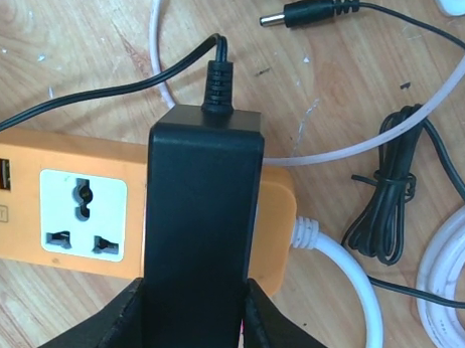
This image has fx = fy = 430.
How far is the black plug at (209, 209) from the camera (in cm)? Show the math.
Real span ~ 2.9 cm
Edges: (146, 203), (255, 214)
Span in pixels = sqrt((255 - 146)**2 + (214 - 203)**2) = 110 px
Distance from the camera = focal length * real span / span in pixels = 430 * 2.9 / 110 = 11.3 cm
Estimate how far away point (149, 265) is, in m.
0.123
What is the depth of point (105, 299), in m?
0.217
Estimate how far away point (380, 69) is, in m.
0.166
